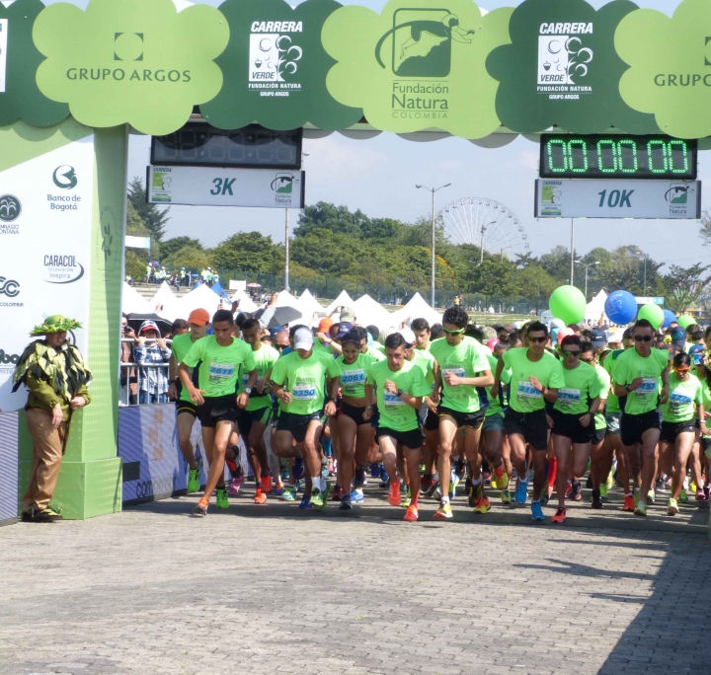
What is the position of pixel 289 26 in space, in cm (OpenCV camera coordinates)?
(-67, -316, 1145)

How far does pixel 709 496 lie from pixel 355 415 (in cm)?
458

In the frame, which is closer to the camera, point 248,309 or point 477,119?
point 477,119

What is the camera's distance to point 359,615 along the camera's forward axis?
6883 millimetres

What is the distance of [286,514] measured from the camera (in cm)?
1187

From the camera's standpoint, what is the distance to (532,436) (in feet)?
37.3

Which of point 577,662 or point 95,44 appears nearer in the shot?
point 577,662

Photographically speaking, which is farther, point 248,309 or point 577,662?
point 248,309

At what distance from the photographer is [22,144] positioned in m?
11.6

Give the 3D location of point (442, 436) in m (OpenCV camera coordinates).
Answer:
(0.87, 0.99, 11.27)

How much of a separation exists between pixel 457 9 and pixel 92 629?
7.42 meters

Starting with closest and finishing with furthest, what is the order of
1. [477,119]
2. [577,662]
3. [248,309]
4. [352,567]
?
[577,662]
[352,567]
[477,119]
[248,309]

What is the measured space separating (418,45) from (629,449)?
4.84 meters

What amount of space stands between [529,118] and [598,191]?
1.05m

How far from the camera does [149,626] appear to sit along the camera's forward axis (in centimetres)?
646

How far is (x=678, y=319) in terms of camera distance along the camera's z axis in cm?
2133

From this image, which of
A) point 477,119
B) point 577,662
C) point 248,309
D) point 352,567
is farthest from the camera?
point 248,309

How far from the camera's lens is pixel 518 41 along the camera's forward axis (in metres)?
11.3

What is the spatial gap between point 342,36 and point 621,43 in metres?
2.78

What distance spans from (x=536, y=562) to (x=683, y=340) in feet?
22.8

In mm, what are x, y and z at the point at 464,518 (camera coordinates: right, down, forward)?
(1118, 1857, 11570)

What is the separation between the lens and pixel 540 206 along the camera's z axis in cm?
1166

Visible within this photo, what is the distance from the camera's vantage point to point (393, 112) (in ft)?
37.6
